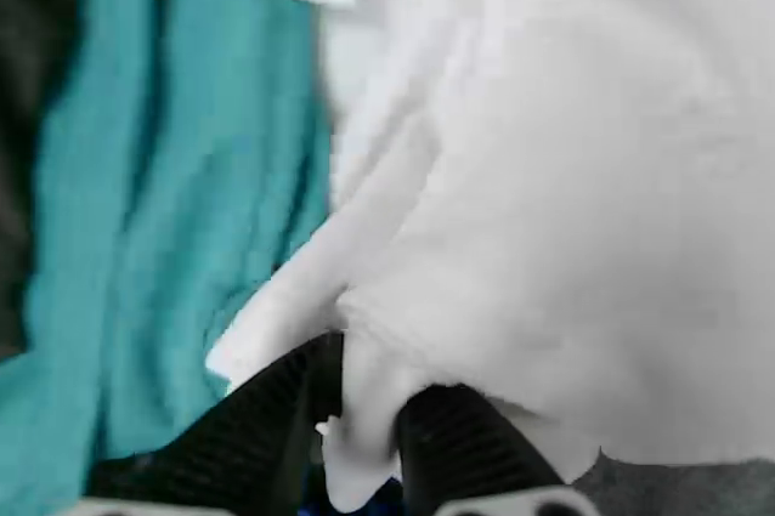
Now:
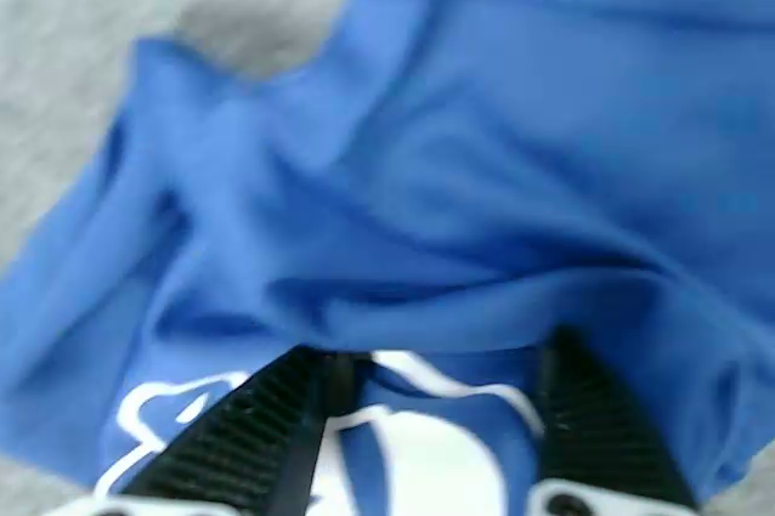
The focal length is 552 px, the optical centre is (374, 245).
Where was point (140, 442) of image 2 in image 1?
out of view
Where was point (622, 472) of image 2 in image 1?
on the gripper
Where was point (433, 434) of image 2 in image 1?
out of view
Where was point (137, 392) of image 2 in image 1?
out of view
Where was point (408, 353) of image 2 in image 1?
out of view
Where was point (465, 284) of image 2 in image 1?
out of view
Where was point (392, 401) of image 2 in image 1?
out of view
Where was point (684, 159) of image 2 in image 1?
out of view
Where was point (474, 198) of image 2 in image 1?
out of view
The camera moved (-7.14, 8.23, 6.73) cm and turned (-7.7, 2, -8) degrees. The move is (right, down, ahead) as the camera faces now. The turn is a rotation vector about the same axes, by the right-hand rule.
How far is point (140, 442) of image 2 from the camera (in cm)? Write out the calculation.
Same point in image 1: out of view, so can't triangulate
Depth ≈ 13.0 cm
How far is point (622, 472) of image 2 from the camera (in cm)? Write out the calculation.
Same point in image 1: it moves with the camera, so can't triangulate
Depth ≈ 8.1 cm
